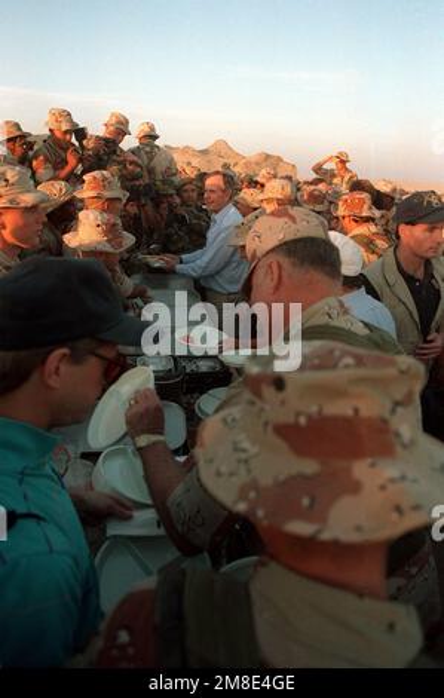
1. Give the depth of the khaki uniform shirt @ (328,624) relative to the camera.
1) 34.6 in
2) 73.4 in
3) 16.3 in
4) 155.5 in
2
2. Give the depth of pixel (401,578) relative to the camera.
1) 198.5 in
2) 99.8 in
2
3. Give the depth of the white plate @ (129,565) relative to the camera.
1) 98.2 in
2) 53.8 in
1
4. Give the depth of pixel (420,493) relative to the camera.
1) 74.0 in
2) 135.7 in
1
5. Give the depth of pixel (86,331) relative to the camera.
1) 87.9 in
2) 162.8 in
1
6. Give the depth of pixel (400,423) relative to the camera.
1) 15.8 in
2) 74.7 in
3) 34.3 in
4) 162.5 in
2
